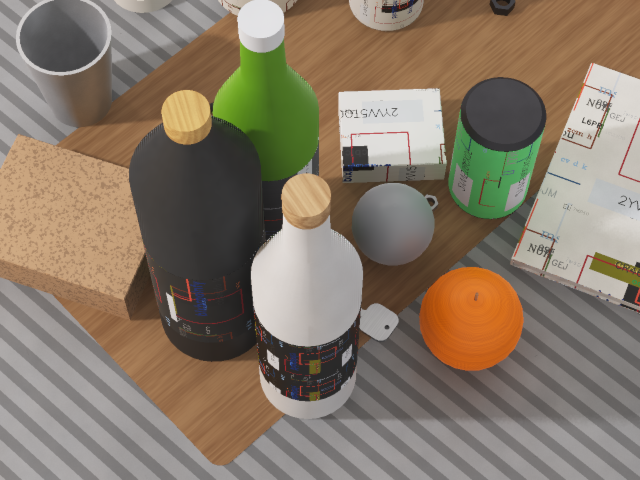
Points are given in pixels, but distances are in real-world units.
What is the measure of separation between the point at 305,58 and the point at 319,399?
1.092 ft

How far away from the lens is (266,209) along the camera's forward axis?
44.59 inches

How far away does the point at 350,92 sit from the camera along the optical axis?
4.159 feet

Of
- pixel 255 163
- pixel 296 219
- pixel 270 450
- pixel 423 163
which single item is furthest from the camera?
pixel 423 163

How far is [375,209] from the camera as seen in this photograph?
1.181 metres

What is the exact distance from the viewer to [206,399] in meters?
1.178

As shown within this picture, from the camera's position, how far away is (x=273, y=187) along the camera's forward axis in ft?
3.614

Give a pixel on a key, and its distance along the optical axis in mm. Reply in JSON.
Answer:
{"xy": [378, 322], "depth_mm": 1203}

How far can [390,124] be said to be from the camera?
49.38 inches

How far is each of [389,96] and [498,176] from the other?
0.459 feet

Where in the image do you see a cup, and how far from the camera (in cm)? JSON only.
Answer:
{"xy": [65, 49], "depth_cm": 127.3}

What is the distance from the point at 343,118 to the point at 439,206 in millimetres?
108

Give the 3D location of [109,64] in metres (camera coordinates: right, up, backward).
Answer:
(-0.172, 0.143, -1.229)

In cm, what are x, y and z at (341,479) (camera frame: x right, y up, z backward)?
(1.6, -18.3, -115.0)

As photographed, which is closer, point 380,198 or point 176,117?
point 176,117

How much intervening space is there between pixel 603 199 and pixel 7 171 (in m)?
0.487

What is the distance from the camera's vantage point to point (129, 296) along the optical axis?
3.875 ft

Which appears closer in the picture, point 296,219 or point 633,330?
point 296,219

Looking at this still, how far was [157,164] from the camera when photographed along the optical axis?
964mm
